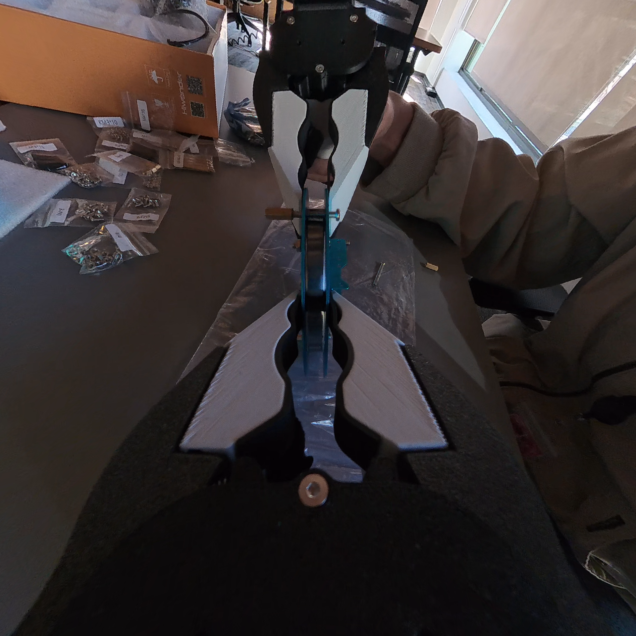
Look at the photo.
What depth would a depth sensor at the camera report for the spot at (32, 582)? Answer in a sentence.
I'd estimate 119 mm.
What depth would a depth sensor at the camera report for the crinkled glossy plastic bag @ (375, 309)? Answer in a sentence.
I'd estimate 264 mm.
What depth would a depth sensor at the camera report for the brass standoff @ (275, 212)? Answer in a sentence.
I'd estimate 152 mm.
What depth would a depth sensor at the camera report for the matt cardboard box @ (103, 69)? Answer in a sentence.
I'd estimate 298 mm.
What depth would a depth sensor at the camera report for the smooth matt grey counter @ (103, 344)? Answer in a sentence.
I'd estimate 184 mm.
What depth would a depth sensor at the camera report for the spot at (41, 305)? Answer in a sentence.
I'd estimate 188 mm.
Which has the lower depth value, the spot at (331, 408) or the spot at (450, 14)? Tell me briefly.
The spot at (331, 408), by the look of it.
